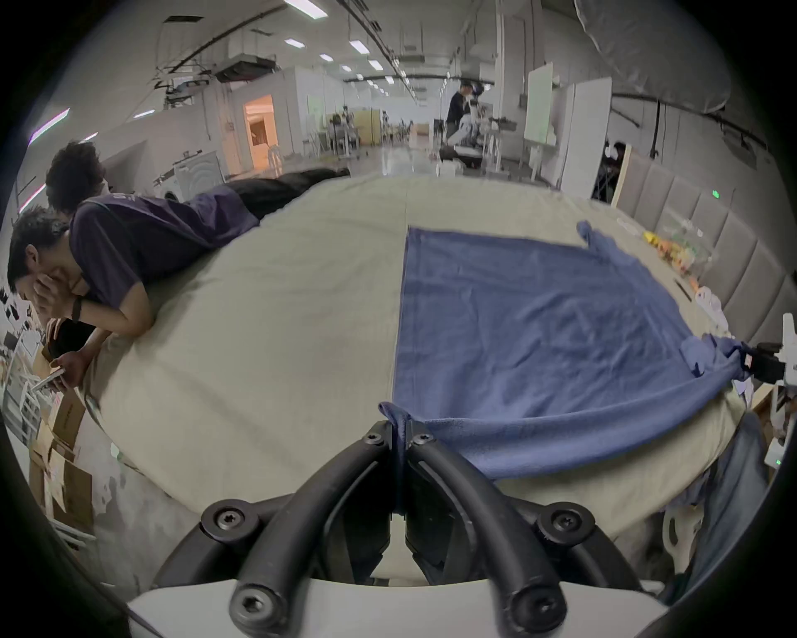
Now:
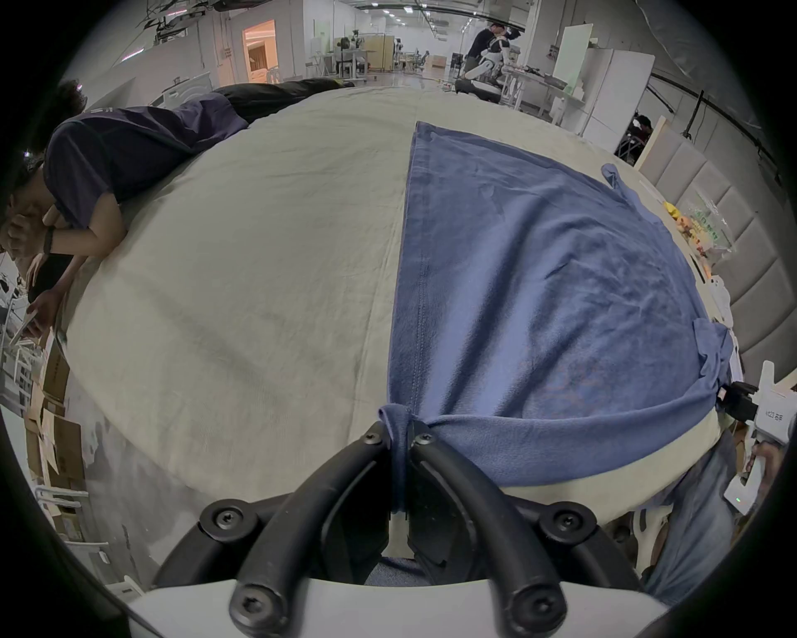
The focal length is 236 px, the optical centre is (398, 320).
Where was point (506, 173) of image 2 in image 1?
[483, 269]
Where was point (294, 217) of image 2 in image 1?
[316, 335]
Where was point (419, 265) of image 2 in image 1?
[415, 374]
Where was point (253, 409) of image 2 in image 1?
hidden
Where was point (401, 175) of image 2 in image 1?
[397, 289]
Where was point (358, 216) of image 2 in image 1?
[366, 334]
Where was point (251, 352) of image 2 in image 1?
[297, 445]
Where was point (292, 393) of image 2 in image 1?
hidden
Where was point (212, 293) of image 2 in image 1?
[257, 397]
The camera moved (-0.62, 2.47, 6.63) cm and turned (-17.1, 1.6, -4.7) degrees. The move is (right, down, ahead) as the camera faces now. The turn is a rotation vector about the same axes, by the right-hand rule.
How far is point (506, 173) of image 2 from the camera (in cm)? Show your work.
In image 1: (483, 269)
Lens distortion: too large to triangulate
Depth ≈ 26.2 cm
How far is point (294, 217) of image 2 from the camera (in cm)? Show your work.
In image 1: (316, 335)
Lens distortion: too large to triangulate
Depth ≈ 19.0 cm
